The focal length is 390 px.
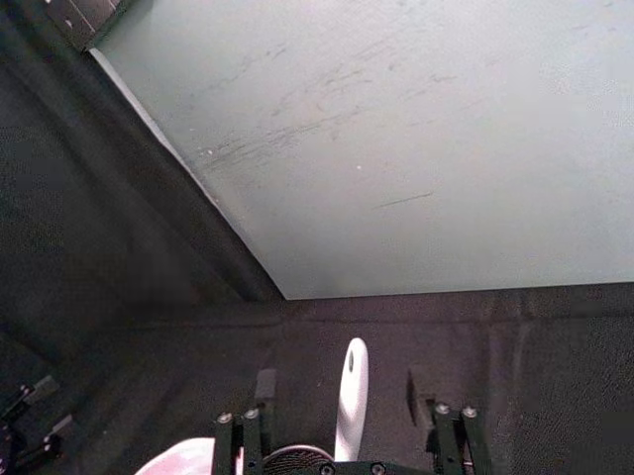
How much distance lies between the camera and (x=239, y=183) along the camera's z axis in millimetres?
913

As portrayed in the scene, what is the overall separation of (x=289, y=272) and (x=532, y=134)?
2.313 ft

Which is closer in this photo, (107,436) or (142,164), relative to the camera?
(107,436)

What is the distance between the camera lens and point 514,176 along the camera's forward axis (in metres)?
0.633

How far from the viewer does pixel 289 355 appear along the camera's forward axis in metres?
0.490

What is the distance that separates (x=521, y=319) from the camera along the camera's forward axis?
356 mm

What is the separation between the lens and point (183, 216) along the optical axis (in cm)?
92.0

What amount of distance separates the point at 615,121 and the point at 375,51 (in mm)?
341

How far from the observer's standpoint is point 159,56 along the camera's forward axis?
0.736 m

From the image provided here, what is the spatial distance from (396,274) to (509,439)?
0.633 metres

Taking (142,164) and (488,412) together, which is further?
(142,164)

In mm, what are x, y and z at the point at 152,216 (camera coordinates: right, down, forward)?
(-369, -50, 873)

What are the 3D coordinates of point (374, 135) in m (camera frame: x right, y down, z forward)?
(0.102, -0.180, 0.679)

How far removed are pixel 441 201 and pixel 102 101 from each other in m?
0.699

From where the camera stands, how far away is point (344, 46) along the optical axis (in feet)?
1.933

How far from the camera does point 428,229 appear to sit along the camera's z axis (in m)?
0.785

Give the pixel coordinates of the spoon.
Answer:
[349,401]

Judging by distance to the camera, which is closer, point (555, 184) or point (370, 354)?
point (370, 354)
